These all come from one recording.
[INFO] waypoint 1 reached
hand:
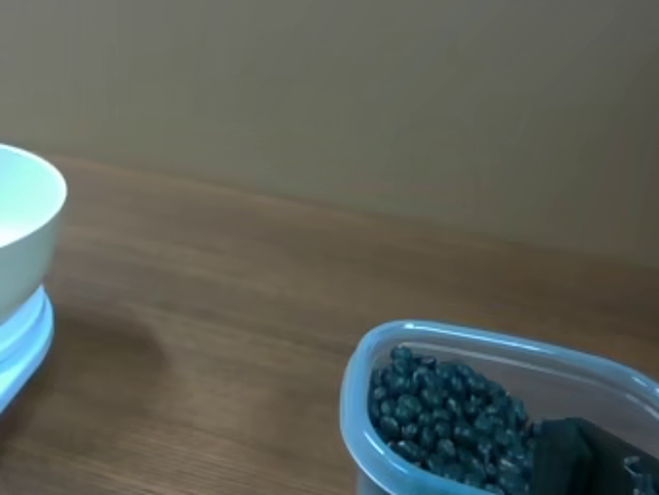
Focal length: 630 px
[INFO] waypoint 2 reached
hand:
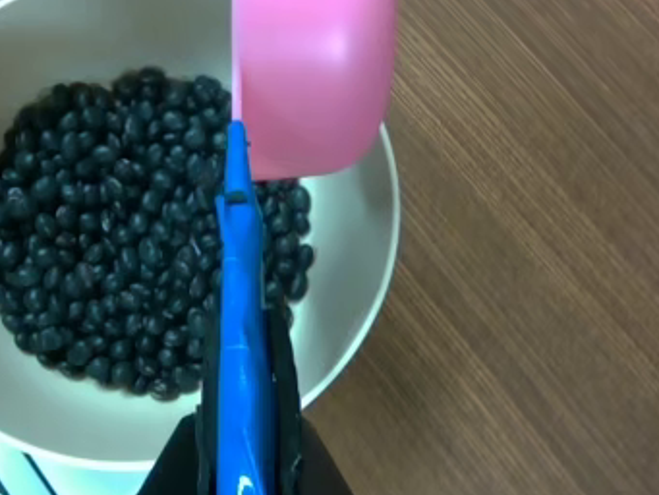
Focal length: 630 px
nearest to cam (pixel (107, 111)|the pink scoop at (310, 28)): The pink scoop at (310, 28)
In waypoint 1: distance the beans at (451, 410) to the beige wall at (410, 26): 14.7 inches
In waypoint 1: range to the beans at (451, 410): 11.5 inches
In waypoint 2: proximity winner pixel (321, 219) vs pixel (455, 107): Pixel (321, 219)
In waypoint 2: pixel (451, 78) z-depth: 13.3 inches
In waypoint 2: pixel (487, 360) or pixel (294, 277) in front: Pixel (294, 277)
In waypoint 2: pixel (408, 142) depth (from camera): 12.8 inches
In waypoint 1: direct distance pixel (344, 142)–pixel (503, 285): 7.7 inches
